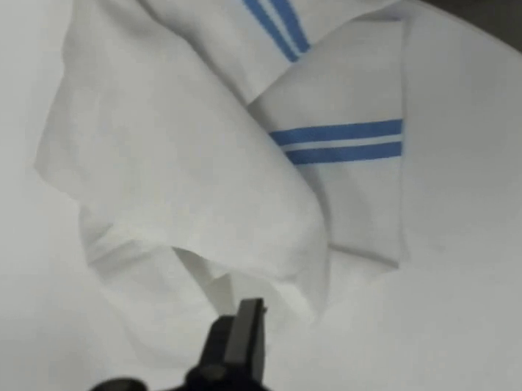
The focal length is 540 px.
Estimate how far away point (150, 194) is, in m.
0.349
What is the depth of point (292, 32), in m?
0.316
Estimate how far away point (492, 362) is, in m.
0.410
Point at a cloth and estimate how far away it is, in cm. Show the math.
Location: (210, 226)
Endpoints: (42, 177), (397, 179)
Apparent span = √((397 - 42)² + (179 - 177)²) = 355 px
Actual span ≈ 22.7 cm
Distance from the camera = focal length · actual span / apparent span = 540 · 22.7 / 355 = 34.5 cm
